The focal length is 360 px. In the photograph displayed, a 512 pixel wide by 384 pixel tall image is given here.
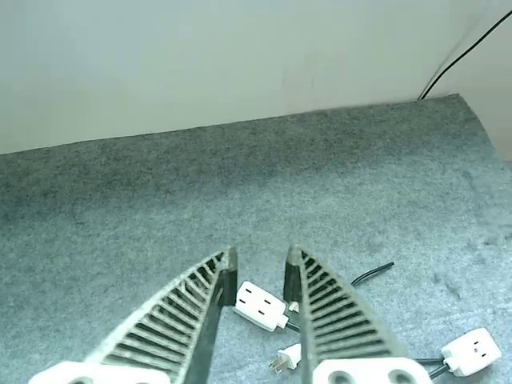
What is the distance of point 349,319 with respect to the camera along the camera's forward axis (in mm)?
93

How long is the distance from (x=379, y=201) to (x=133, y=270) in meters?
0.301

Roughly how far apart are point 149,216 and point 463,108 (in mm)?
486

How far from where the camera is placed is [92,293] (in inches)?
14.50

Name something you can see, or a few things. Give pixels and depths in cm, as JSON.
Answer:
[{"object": "outlet socket", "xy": [260, 305], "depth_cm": 35.4}, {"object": "loose plug", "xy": [281, 361], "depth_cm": 34.3}]

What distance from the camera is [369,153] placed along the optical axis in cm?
49.2

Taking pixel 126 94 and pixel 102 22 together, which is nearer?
pixel 102 22

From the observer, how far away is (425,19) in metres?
0.439

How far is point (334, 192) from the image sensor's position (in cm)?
45.4

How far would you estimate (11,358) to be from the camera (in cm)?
33.2

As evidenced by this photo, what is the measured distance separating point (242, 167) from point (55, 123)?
0.743 feet

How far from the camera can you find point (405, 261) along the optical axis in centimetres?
41.8

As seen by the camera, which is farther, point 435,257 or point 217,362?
point 435,257

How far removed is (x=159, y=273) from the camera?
0.383 metres

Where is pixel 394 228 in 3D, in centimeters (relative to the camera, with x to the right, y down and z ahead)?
(15.5, 4.4, 43.7)

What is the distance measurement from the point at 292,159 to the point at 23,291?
332mm

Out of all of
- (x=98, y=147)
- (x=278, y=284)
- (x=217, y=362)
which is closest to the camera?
(x=217, y=362)

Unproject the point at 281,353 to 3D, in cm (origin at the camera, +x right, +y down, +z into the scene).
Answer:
(1.6, 15.4, 34.5)
